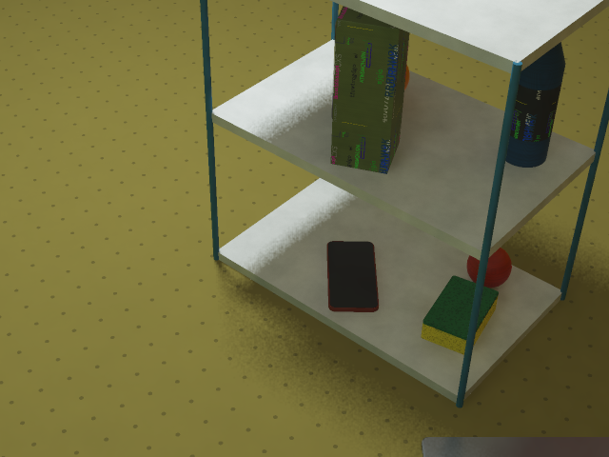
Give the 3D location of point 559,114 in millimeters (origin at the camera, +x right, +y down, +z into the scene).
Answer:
(469, -209, 1894)

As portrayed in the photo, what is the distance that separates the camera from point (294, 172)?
1.74 metres

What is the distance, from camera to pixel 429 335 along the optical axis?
4.640 feet

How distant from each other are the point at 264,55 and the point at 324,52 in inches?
20.78

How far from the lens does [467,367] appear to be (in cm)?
130.2

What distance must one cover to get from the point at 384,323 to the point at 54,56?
955 millimetres

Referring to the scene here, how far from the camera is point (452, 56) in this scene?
204.9 centimetres

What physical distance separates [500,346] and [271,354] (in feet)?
1.03

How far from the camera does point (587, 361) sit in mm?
1419

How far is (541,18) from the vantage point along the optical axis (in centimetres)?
109.8

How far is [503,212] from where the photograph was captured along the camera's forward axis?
1244 millimetres

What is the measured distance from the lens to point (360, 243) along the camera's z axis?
156.9cm

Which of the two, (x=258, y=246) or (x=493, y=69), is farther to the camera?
(x=493, y=69)

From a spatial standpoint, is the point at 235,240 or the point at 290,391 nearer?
the point at 290,391

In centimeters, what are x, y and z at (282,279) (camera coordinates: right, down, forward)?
(-3.3, 7.5, 151.6)

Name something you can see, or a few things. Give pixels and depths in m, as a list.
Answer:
- sponge (456,314): 1.415 m
- phone (352,277): 1.509 m

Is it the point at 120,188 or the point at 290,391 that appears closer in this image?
the point at 290,391

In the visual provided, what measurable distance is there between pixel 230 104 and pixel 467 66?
0.75m
